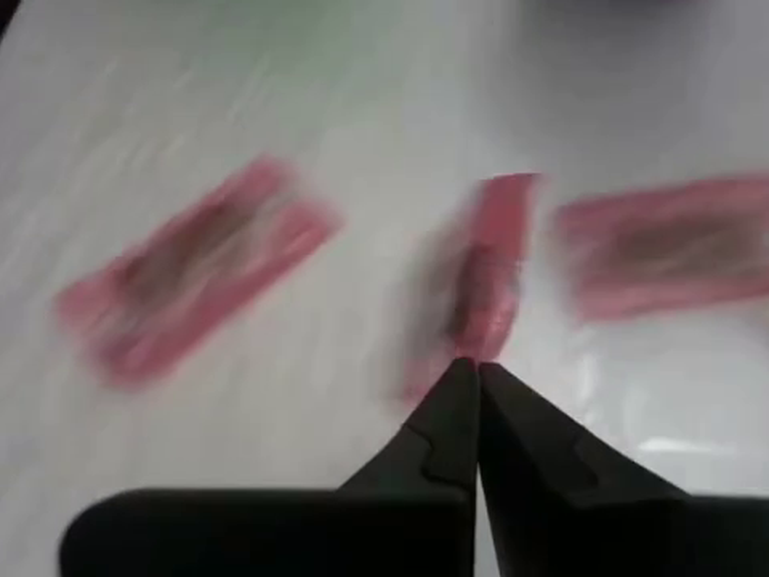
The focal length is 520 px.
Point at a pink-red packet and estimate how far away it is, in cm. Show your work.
Location: (495, 229)
Edge pixels: (454, 277), (519, 301)
Size in pixels = √((519 - 454)² + (301 - 277)²) = 69 px
Actual size ≈ 2.9 cm
Depth = focal length × actual size / size in pixels = 520 × 2.9 / 69 = 21.9 cm
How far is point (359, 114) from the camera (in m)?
0.26
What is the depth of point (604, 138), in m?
0.25
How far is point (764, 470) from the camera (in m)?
0.19
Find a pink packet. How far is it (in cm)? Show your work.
Location: (143, 310)
Edge pixels: (88, 352), (297, 182)
Size in pixels = √((297 - 88)² + (352 - 182)²) = 269 px
Actual size ≈ 11.6 cm
Depth = focal length × actual size / size in pixels = 520 × 11.6 / 269 = 22.4 cm
